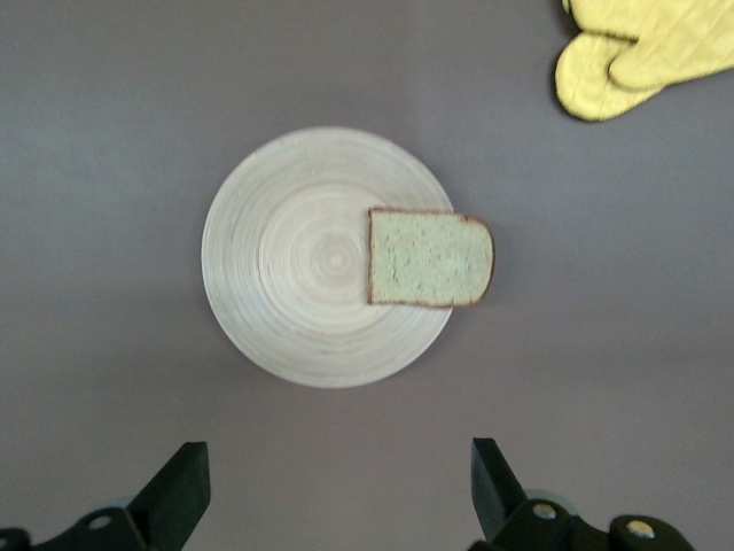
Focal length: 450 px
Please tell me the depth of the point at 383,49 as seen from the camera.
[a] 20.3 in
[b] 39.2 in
[a]
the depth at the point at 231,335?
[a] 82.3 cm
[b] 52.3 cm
[b]
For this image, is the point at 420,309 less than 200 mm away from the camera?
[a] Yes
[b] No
[b]
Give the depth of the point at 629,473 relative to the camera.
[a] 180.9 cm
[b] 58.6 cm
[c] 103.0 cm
[b]
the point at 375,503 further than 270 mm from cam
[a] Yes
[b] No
[a]
